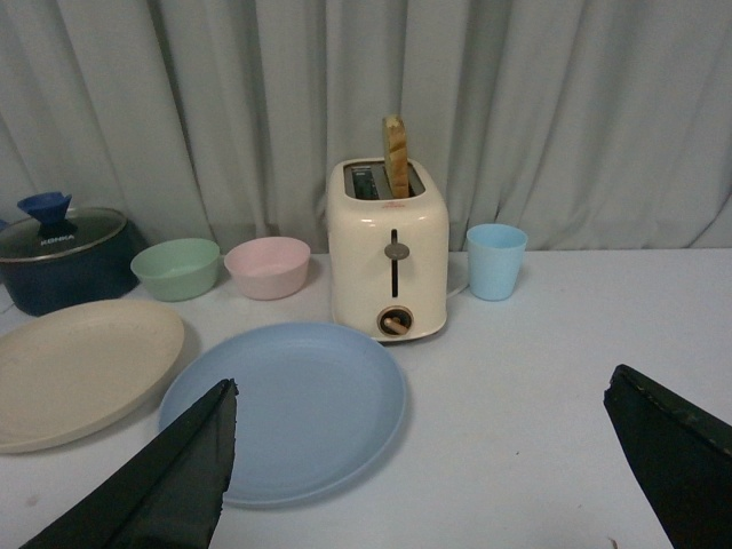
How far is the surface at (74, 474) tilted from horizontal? 0°
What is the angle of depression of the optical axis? 30°
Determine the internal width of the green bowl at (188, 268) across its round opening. 10.5 cm
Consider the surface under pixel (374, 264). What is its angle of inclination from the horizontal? 87°
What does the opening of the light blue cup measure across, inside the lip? 6.8 cm
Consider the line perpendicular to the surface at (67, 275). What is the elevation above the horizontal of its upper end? 5°
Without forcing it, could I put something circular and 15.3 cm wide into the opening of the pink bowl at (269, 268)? Nope
